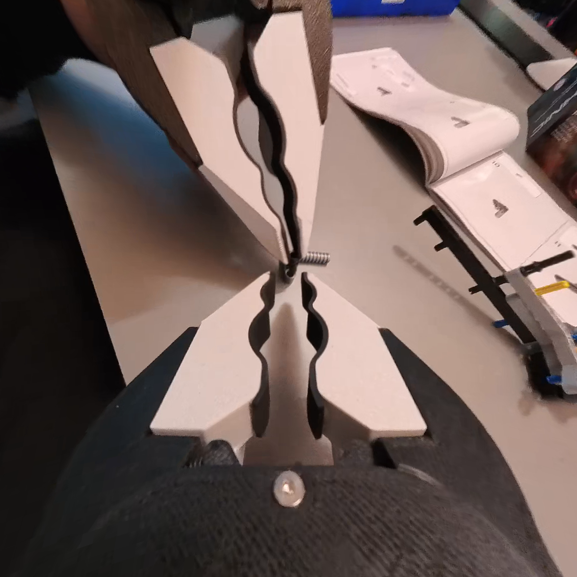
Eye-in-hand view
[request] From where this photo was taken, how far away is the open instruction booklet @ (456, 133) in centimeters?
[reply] 23.7
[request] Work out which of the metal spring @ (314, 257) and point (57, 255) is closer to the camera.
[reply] metal spring @ (314, 257)
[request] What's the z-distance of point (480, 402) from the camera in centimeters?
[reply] 17.1
